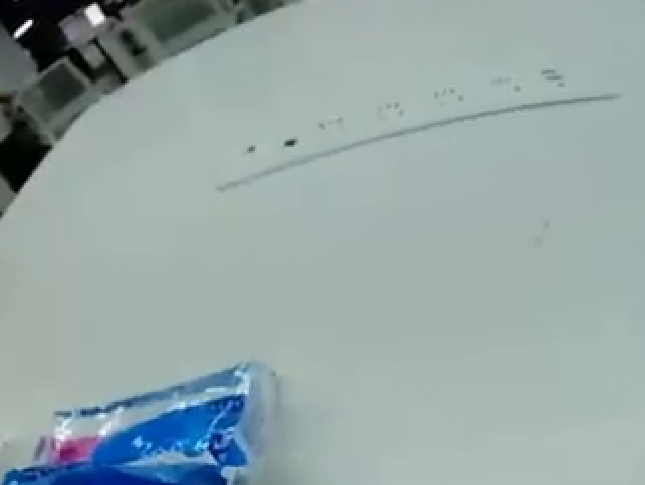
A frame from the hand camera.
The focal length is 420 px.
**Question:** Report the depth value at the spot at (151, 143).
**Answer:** 17.0 inches

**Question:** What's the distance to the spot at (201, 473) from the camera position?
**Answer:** 4.4 inches

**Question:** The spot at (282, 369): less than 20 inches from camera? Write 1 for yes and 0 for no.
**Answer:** 1

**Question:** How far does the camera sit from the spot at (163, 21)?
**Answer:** 82.0 inches

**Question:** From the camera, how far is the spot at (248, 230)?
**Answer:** 9.7 inches

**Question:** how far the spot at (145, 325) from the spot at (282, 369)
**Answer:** 3.8 inches

